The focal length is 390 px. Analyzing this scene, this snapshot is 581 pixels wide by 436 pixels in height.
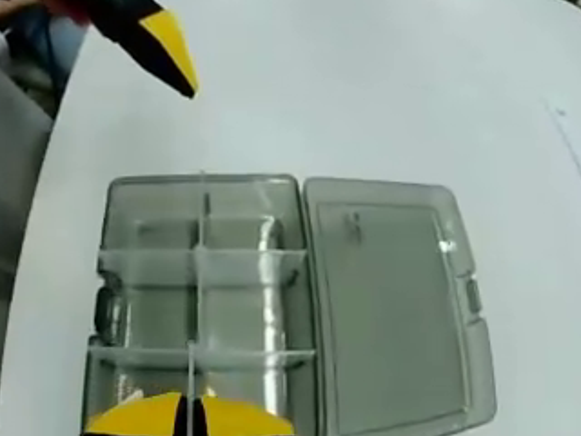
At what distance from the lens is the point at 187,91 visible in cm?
18.5

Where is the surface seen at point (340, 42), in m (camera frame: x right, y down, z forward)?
(0.064, -0.191, 0.394)

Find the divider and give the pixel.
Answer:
(189, 366)

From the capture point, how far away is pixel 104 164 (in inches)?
10.81

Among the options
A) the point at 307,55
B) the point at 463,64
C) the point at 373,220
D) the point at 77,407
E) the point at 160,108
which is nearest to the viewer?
the point at 77,407

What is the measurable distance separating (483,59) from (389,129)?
24.1 cm

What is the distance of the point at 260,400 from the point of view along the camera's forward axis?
8.20 inches

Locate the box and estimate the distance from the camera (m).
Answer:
(198, 273), 0.219 m

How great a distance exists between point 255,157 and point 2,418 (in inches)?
10.43

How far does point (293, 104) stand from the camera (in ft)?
1.092

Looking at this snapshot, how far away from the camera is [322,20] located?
415 mm

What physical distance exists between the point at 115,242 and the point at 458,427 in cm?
23.7

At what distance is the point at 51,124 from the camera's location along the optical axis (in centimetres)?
29.7

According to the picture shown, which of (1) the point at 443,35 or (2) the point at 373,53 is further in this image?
(1) the point at 443,35

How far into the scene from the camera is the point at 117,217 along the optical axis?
216 millimetres

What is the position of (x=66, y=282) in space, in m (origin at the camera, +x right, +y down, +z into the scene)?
(-0.149, 0.044, 0.224)

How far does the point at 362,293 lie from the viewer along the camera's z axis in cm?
22.6

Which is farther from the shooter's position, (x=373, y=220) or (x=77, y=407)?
(x=373, y=220)

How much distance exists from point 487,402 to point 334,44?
0.361 meters
